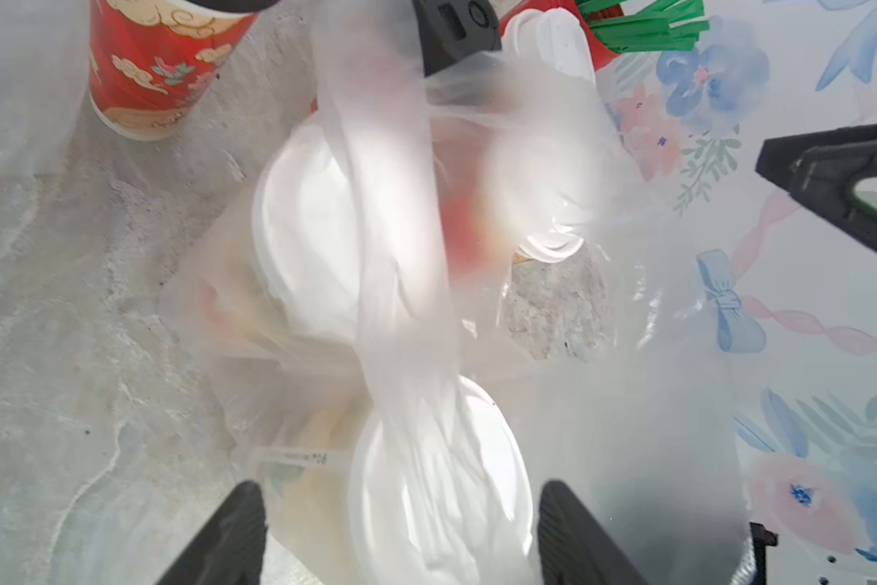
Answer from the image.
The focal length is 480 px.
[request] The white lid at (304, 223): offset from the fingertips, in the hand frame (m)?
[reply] left by 0.041 / up by 0.006 / forward by 0.104
